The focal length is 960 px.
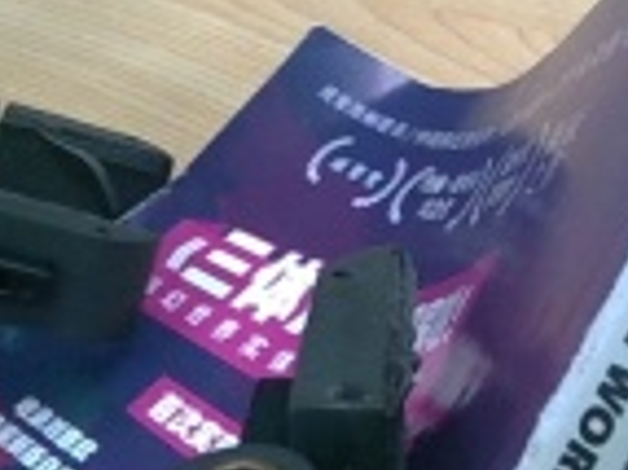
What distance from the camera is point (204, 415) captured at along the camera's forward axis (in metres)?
0.180

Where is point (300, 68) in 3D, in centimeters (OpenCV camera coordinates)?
(-0.2, -4.0, 23.6)

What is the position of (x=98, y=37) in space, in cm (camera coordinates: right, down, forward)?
(-6.9, -6.4, 32.5)

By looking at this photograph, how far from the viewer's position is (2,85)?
323mm

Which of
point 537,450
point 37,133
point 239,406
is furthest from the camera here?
point 37,133

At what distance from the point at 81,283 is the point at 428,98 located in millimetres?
83

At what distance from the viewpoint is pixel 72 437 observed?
0.189 metres

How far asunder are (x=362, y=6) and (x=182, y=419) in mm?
151

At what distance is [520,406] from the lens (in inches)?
2.86

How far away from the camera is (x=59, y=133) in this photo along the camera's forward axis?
227mm

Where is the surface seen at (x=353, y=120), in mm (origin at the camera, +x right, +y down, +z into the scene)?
(10, -26, 218)

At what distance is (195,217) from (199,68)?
0.274ft

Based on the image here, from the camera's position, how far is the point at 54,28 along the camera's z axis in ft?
1.112

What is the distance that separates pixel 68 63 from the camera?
1.047 feet

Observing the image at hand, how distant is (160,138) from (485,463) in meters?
0.209

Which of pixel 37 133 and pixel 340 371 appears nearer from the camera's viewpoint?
pixel 340 371

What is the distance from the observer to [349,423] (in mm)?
72

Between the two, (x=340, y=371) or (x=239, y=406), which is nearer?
(x=340, y=371)

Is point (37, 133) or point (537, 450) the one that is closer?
point (537, 450)

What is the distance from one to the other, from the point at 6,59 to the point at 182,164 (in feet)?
0.361

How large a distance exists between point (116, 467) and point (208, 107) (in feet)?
0.403

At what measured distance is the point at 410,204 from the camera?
0.189 m

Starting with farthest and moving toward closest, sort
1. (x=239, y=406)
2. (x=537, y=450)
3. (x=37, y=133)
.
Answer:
(x=37, y=133) → (x=239, y=406) → (x=537, y=450)
